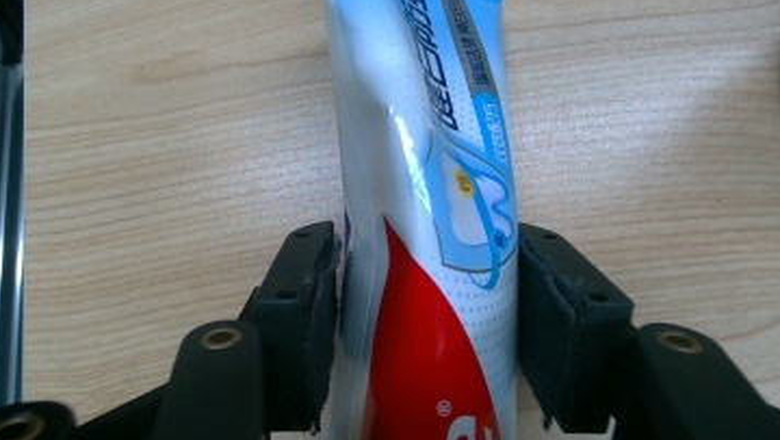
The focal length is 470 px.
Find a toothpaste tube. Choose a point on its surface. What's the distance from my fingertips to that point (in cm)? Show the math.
Where the fingertips would meet: pixel (415, 265), depth ~ 11.4 cm
Toothpaste tube: pixel (423, 386), depth ~ 7.1 cm
Ahead = object depth - fingertip depth = 7.1 - 11.4 = -4.3 cm
Right of the fingertips ~ -0.2 cm
Down from the fingertips ~ 1.6 cm
Total distance = sqrt(ahead**2 + right**2 + down**2) = sqrt((-4.3)**2 + (-0.2)**2 + 1.6**2) = 4.6 cm
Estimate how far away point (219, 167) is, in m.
0.127
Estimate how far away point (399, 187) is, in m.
0.076
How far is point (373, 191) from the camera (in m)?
0.082
